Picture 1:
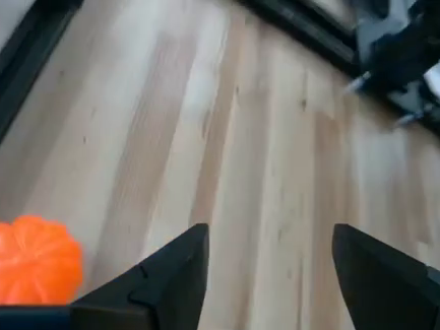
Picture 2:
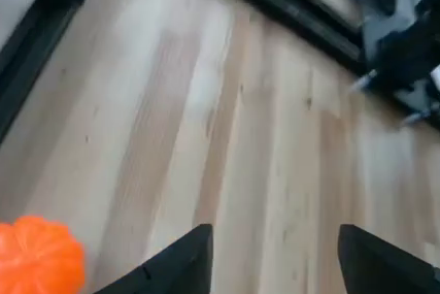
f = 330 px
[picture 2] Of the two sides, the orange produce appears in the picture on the left.
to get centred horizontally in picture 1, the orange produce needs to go right.
